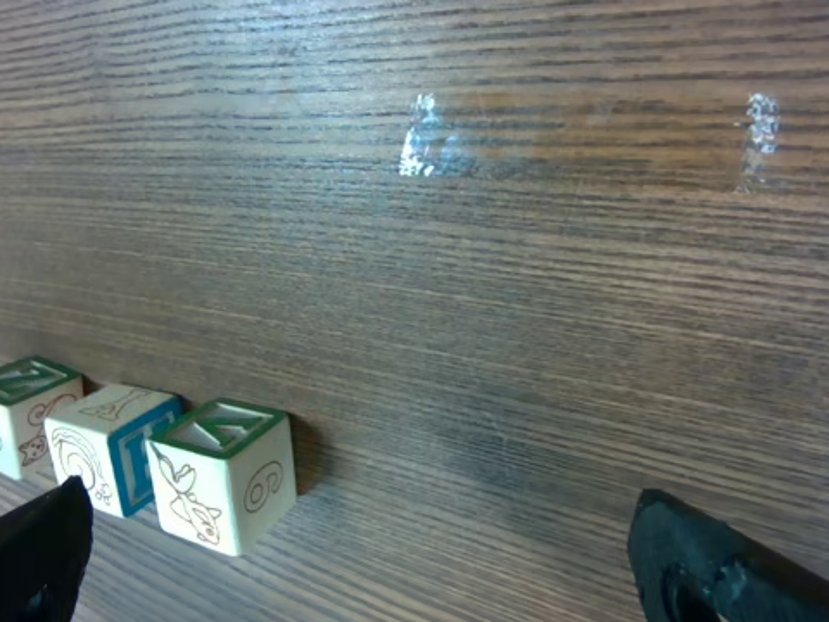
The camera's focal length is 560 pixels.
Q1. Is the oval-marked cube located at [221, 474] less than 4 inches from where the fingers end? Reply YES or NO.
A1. YES.

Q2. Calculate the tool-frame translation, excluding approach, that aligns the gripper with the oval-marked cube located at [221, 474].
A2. 1.4 inches left / 1.1 inches down.

